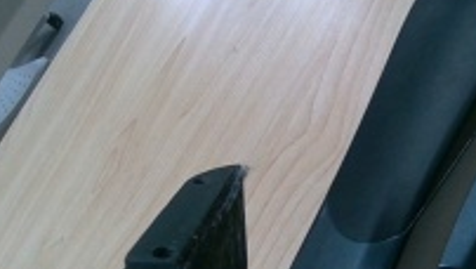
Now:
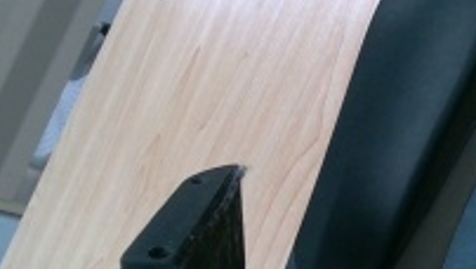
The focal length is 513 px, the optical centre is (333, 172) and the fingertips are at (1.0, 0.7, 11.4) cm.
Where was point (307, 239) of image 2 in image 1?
[341, 194]
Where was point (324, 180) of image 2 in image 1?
[354, 152]
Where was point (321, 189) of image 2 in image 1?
[352, 159]
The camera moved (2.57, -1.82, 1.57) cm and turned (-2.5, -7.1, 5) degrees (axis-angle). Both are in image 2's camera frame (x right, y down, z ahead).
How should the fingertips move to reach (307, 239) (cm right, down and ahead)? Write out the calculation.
In image 1: (341, 194)
Lens distortion: small
Corrected for the turn = (341, 194) rotated by (2.5, 7.1, -5) degrees = (406, 168)
Parallax in x = 406 − 307 = 99 px
Pixels from centre = 406 − 333 = 73 px
Depth = (focal length × move right − pixels from centre × move ahead) ÷ parallax = (513 × 2.57 − 73 × 1.57) ÷ 99 = (1318.41 − 114.61) ÷ 99 = 1203.8 ÷ 99 = 12.2 cm
Right of the camera = (x − centre x) × depth ÷ focal length = (307 − 333) × 12.2 ÷ 513 = -0.6 cm
Down from the camera = (y − centre y) × depth ÷ focal length = (239 − 172) × 12.2 ÷ 513 = 1.6 cm
From the fingertips = (right, down, depth) − fingertips = (-0.6, 1.6, 12.2) − (1.0, 0.7, 11.4) = (-1.6, 0.9, 0.8) cm
Between the fingers? maybe
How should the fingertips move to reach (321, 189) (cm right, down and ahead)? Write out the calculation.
In image 1: (352, 159)
Lens distortion: small
Corrected for the turn = (352, 159) rotated by (2.5, 7.1, -5) degrees = (414, 132)
Parallax in x = 414 − 321 = 93 px
Pixels from centre = 414 − 333 = 81 px
Depth = (focal length × move right − pixels from centre × move ahead) ÷ parallax = (513 × 2.57 − 81 × 1.57) ÷ 93 = (1318.41 − 127.17) ÷ 93 = 1191.24 ÷ 93 = 12.8 cm
Right of the camera = (x − centre x) × depth ÷ focal length = (321 − 333) × 12.8 ÷ 513 = -0.3 cm
Down from the camera = (y − centre y) × depth ÷ focal length = (189 − 172) × 12.8 ÷ 513 = 0.4 cm
From the fingertips = (right, down, depth) − fingertips = (-0.3, 0.4, 12.8) − (1.0, 0.7, 11.4) = (-1.3, -0.3, 1.4) cm
Between the fingers? maybe
